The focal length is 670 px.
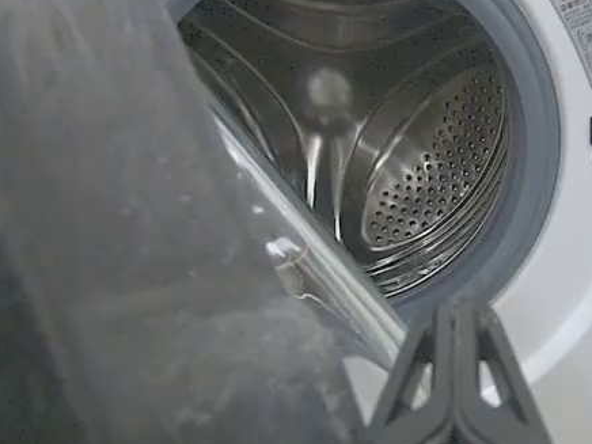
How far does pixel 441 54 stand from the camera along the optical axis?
792 millimetres

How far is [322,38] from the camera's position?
824mm

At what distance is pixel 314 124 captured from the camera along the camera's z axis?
866 millimetres

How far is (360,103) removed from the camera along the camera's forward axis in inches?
33.73

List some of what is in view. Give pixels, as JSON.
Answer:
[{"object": "black door", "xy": [53, 285]}]

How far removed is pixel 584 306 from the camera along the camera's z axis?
1.714ft

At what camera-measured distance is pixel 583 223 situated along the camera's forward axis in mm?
507

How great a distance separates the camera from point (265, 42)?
83.4 cm

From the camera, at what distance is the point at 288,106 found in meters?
0.860

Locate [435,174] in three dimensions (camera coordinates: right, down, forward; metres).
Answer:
(0.176, -0.062, 0.854)
